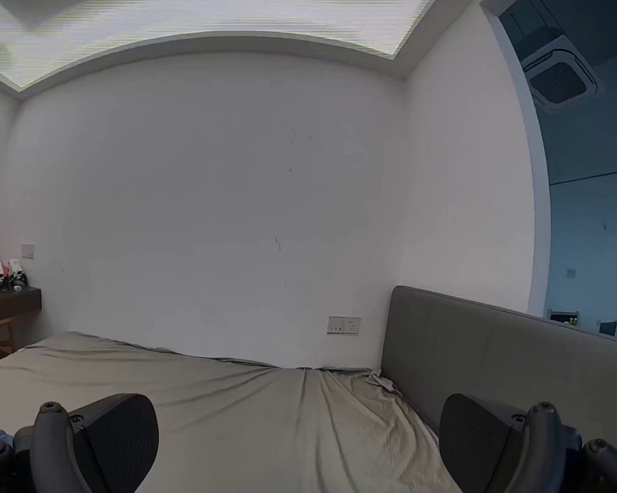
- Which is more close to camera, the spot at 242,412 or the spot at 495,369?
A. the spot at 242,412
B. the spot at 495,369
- B
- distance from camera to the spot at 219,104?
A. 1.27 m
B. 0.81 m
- A
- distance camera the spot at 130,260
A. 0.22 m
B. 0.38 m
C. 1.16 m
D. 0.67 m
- C
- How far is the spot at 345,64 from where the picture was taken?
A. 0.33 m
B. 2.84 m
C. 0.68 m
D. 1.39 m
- D
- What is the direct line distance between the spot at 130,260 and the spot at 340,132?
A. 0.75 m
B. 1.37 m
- B
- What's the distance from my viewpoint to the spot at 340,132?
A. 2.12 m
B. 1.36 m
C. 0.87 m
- B
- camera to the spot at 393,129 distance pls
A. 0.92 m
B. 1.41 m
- B
